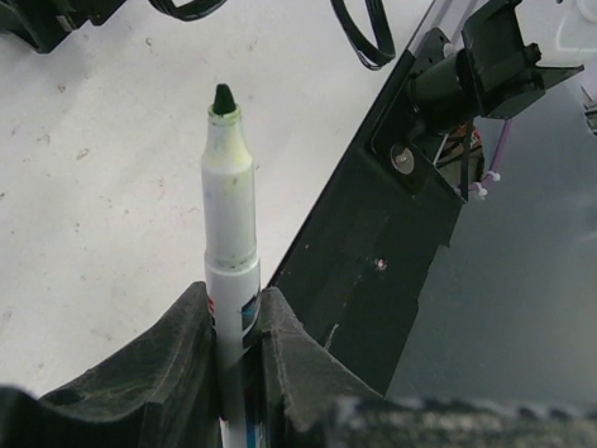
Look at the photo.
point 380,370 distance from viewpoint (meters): 0.44
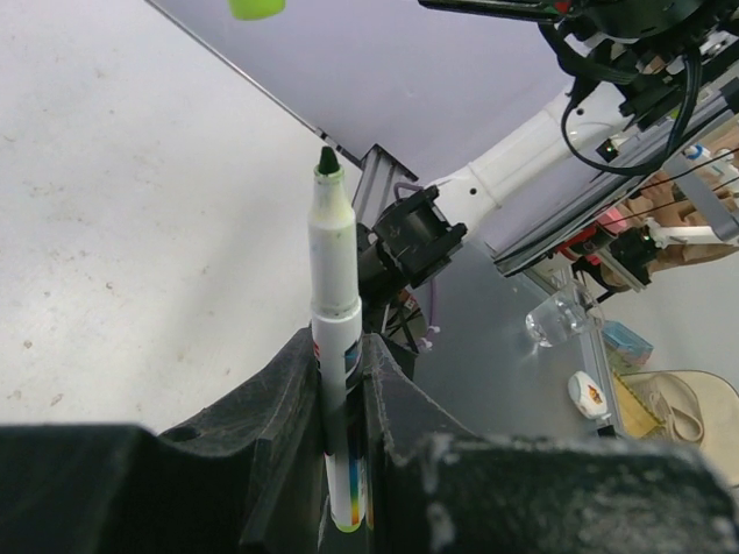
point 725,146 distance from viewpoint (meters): 0.72
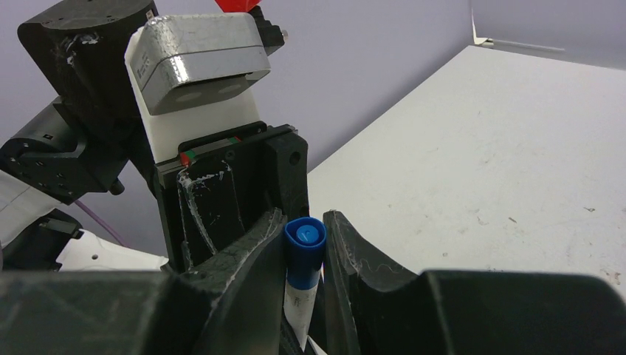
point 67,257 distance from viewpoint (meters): 0.38
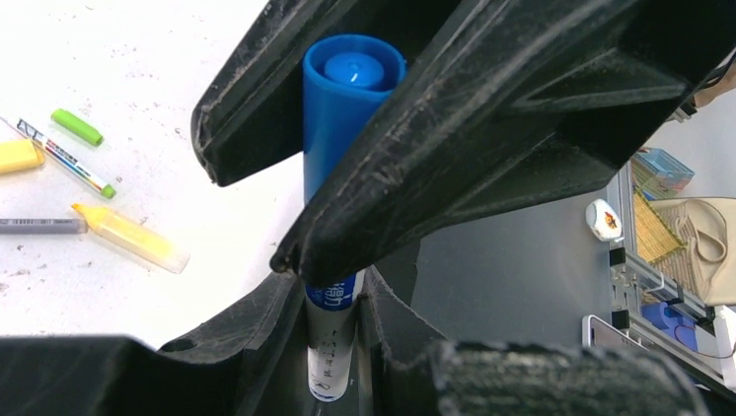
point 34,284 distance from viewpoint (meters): 0.31
